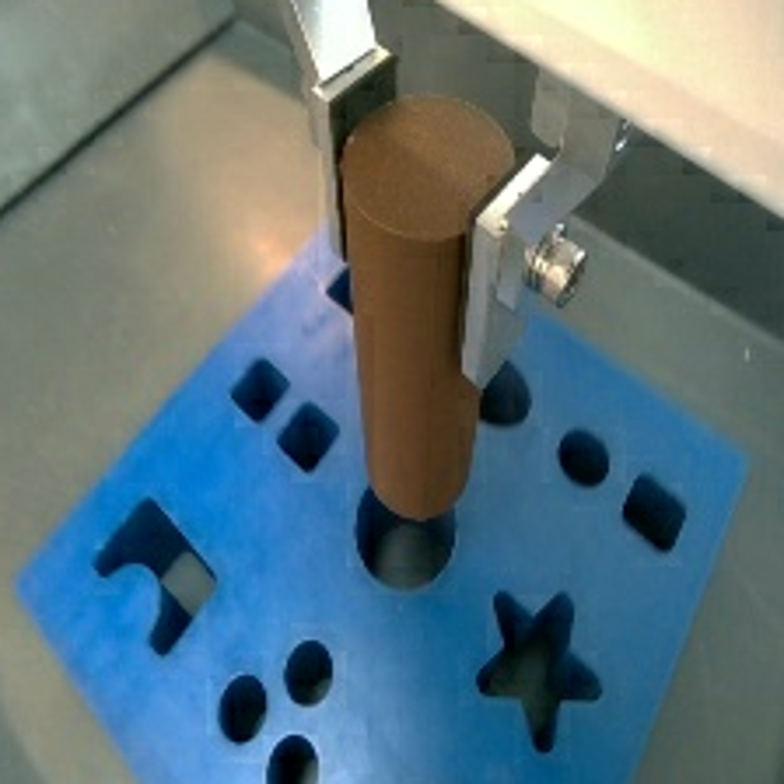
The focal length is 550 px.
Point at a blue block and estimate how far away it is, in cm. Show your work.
Pixel: (589, 530)
Endpoints: (101, 482), (662, 692)
Span in the image = √((662 - 101)² + (692 - 482)²) = 599 px
Real span ≈ 24.0 cm
Depth = focal length · real span / span in the image = 550 · 24.0 / 599 = 22.0 cm
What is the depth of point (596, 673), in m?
0.20
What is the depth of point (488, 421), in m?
0.30
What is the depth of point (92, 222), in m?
0.39
